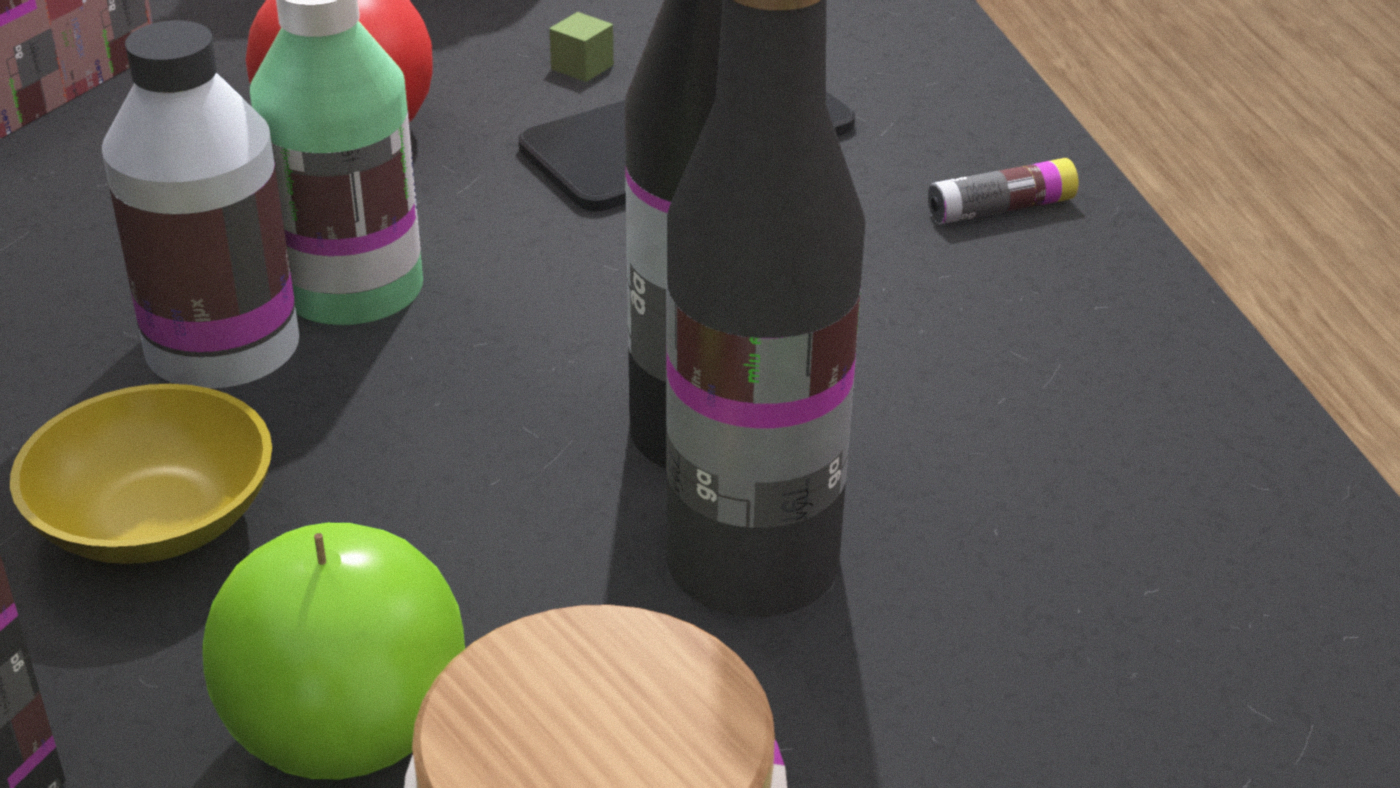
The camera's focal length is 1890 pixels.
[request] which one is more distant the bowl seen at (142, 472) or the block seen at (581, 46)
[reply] The block.
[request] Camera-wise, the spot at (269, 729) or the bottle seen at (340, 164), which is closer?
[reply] The spot at (269, 729).
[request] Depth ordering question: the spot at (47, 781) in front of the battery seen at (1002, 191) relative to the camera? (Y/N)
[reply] Y.
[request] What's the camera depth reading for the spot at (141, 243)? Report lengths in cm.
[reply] ~69.2 cm.
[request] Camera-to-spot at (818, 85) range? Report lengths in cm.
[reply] ~53.5 cm.
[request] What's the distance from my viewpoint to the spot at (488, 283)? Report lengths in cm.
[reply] ~78.7 cm.
